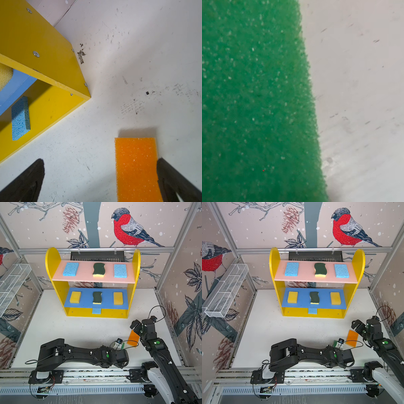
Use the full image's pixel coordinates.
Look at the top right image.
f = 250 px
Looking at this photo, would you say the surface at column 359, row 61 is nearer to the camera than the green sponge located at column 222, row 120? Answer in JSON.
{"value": false}
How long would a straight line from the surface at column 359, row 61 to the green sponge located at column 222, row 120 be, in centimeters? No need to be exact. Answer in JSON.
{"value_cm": 7}
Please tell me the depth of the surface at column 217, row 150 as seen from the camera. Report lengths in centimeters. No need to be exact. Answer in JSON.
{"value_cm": 9}
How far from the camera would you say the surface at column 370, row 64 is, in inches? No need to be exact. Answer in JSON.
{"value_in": 5}
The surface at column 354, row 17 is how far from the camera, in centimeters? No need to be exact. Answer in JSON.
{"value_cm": 13}
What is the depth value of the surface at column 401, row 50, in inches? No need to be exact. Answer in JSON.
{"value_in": 5}
